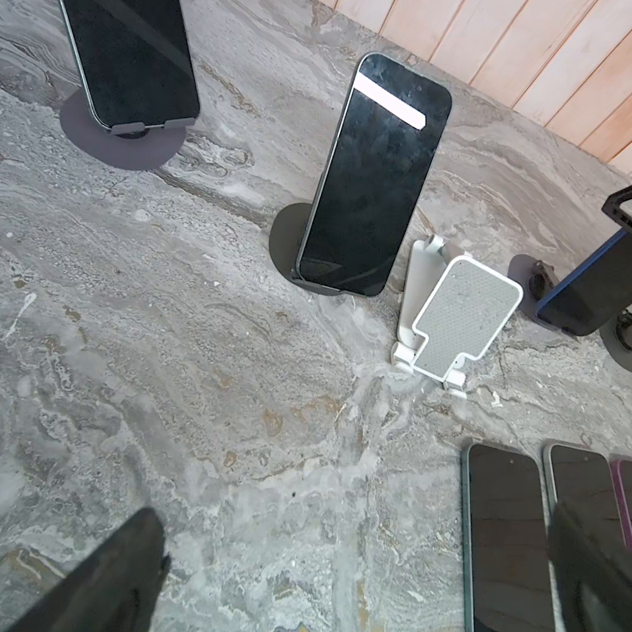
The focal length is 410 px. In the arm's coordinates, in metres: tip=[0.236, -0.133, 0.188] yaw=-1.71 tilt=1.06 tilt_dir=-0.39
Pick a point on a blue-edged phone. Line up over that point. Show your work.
Blue-edged phone: pixel (584, 293)
Going straight down, the gripper lands at: (220, 550)
Error right in the picture ~ 0.290 m
Error up in the picture ~ 0.192 m
Picture right, in the arm's axes = (cos(yaw), sin(yaw)) = (cos(-1.71), sin(-1.71)) = (-0.139, -0.990)
Picture up, in the arm's axes = (-sin(yaw), cos(yaw)) = (0.990, -0.139)
Move = error right * picture right + error up * picture up = 0.290 * (-0.139, -0.990) + 0.192 * (0.990, -0.139) = (0.150, -0.314) m
Goal = tip + move = (0.236, -0.133) + (0.150, -0.314) = (0.386, -0.447) m
Distance to move = sqrt(0.150**2 + (-0.314)**2) = 0.348 m
Already lined up (within 0.02 m)? 0.348 >= 0.02, so no
